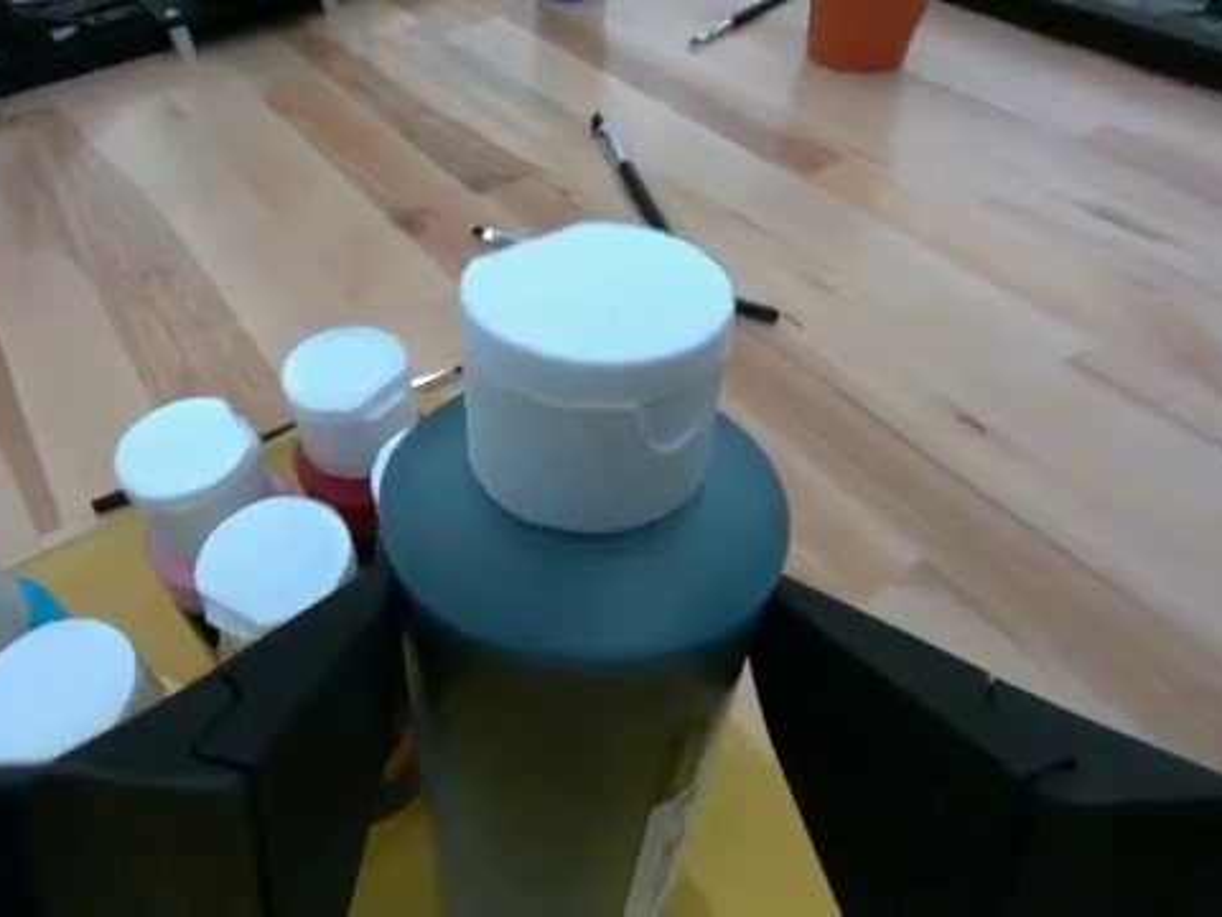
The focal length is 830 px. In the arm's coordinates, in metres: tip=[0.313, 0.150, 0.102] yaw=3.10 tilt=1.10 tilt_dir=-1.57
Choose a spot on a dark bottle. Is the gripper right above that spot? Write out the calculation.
Dark bottle: at (576, 587)
Spot straight below the gripper: (583, 603)
Gap right in the picture ≈ -0.002 m
Gap up in the picture ≈ -0.011 m
Picture right, in the arm's axes = (cos(yaw), sin(yaw)) = (cos(3.10), sin(3.10)) = (-0.999, 0.042)
Picture up, in the arm's axes = (-sin(yaw), cos(yaw)) = (-0.042, -0.999)
Move = gap right × picture right + gap up × picture up = -0.002 × (-0.999, 0.042) + (-0.011) × (-0.042, -0.999) = (0.002, 0.011) m
New position = tip + move = (0.313, 0.150) + (0.002, 0.011) = (0.315, 0.161) m
Distance to move = √(0.002² + 0.011²) = 0.011 m
Lined up (within 0.02 m)? 0.011 < 0.02, so yes
